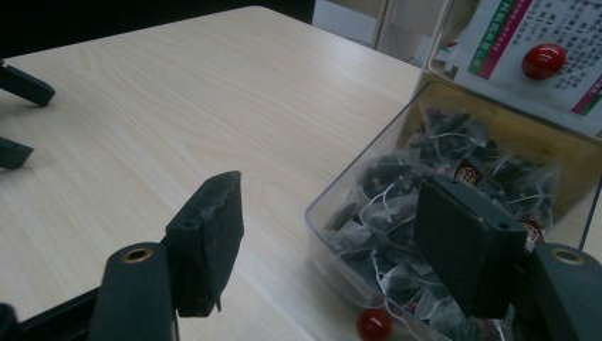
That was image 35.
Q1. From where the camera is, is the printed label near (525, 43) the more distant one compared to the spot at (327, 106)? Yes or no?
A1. No.

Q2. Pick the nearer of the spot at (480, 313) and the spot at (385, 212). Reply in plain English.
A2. The spot at (480, 313) is closer.

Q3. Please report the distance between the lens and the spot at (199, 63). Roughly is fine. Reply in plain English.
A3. Its depth is about 41 cm.

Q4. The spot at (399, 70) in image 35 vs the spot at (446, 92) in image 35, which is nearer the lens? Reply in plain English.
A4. The nearer one is the spot at (446, 92) in image 35.

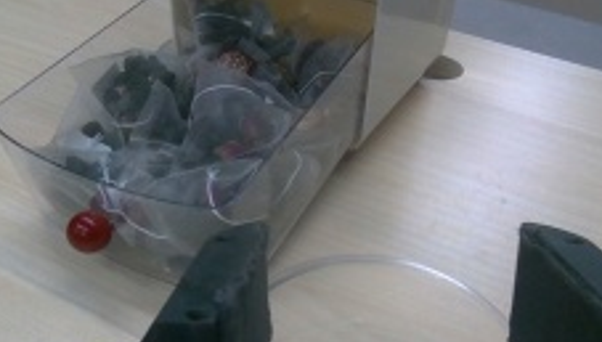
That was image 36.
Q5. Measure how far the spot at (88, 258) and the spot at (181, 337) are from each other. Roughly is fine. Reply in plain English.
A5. About 22 cm, straight-line.

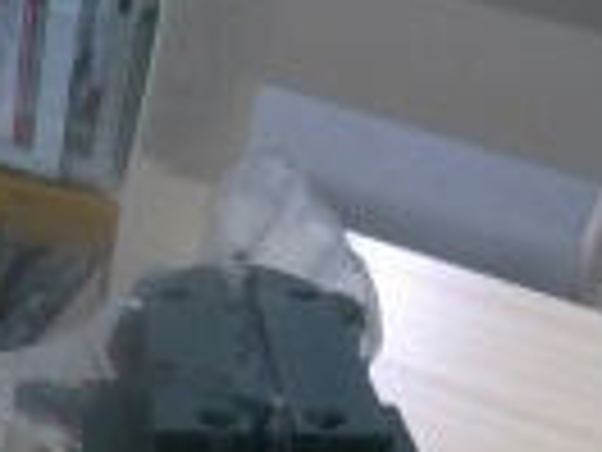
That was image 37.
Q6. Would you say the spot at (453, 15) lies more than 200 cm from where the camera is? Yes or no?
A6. No.

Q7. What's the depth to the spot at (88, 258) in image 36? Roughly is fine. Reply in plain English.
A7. Estimated at 27 cm.

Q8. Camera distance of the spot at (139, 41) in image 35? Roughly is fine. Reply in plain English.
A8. That's 44 cm.

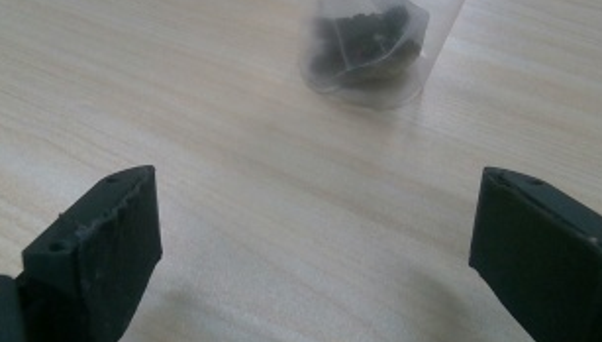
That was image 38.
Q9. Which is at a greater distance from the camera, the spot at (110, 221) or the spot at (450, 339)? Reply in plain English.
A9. The spot at (450, 339), by depth.

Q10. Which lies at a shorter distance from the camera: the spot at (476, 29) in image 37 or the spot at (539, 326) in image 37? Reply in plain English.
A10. The spot at (539, 326) in image 37 is nearer the lens.

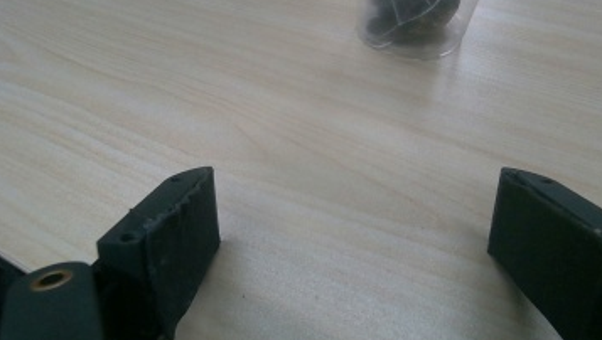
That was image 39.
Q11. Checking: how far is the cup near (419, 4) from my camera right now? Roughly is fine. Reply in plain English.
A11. Roughly 14 cm.

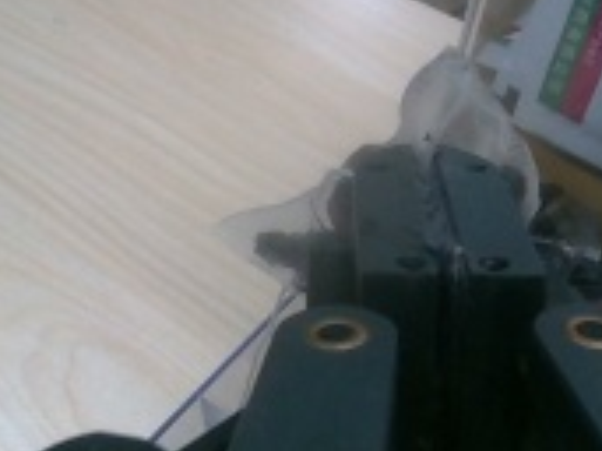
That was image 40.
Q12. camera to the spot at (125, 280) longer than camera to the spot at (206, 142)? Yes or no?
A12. No.

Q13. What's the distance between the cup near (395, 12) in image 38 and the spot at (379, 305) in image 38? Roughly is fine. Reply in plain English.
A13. approx 8 cm

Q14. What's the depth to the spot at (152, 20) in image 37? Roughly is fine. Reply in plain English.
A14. About 32 cm.

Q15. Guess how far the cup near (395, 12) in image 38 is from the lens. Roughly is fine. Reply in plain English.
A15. 12 cm from the camera.

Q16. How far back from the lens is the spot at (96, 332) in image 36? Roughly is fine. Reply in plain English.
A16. 24 cm or so.

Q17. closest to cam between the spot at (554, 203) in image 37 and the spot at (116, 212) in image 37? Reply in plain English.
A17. The spot at (116, 212) in image 37 sits closer.

